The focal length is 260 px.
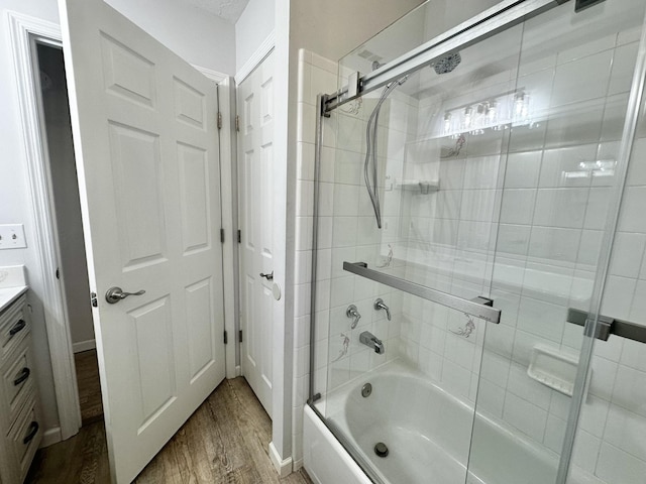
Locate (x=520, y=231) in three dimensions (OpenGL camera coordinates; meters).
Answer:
(0.82, 0.04, -1.10)

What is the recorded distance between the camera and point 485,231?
1.27 metres

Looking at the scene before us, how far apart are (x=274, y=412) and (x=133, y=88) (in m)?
1.58

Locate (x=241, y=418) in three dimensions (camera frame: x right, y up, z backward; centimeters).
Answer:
(-48, -104, -155)

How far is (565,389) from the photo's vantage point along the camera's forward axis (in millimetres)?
925

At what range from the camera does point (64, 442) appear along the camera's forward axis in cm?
135

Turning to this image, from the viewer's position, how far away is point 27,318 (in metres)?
1.22

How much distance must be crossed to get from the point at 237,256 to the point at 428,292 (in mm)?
1307

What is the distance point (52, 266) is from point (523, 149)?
2.17 metres

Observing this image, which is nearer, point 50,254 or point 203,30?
point 50,254

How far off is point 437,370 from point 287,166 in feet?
4.38

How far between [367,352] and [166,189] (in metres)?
1.33

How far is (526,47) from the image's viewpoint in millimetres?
1009

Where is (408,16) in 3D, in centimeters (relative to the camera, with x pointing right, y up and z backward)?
(34, 90, -106)

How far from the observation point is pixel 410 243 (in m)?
1.49

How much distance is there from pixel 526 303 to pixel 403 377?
30.7 inches

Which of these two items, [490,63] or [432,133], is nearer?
[490,63]

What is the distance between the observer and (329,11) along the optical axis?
108cm

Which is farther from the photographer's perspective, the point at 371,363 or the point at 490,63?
the point at 371,363

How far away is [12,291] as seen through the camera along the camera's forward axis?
3.72 ft

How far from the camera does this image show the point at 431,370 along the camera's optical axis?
1.48 metres
